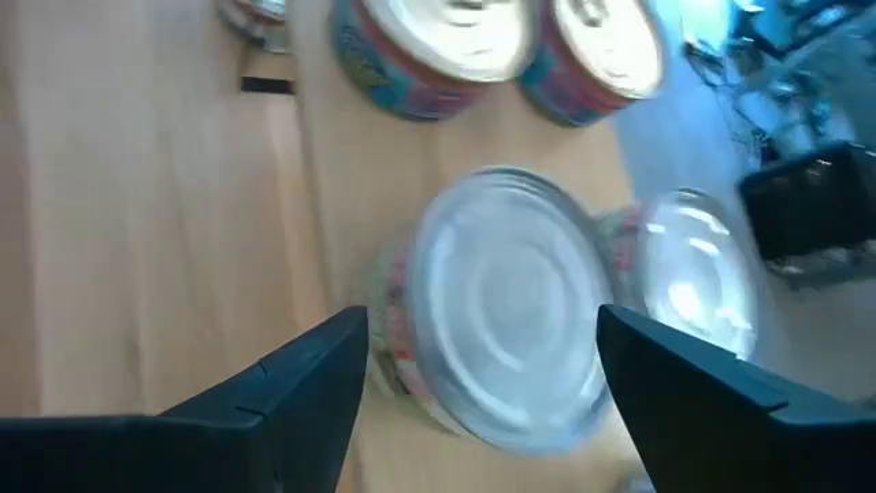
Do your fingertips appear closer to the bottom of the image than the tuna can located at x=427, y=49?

Yes

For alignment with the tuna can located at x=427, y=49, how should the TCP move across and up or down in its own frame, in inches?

Left: 0.7 inches; up: 2.6 inches

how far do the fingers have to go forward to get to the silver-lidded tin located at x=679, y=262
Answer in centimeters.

Roughly 7.4 centimeters

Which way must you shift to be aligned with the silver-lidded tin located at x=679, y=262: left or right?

Right

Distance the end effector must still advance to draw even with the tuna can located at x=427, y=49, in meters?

Roughly 0.089 meters

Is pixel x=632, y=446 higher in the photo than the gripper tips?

No

